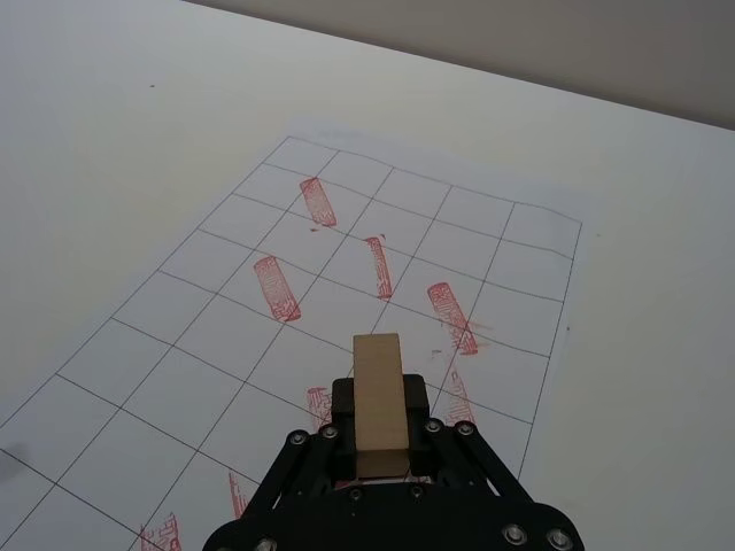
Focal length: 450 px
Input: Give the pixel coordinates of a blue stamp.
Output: I can't answer that: there isn't a blue stamp in the photo.
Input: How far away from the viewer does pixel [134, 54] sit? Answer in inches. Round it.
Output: Approximately 14 inches.
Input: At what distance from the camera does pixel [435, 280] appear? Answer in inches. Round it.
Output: Roughly 9 inches.
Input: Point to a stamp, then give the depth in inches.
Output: [379, 396], 6 inches
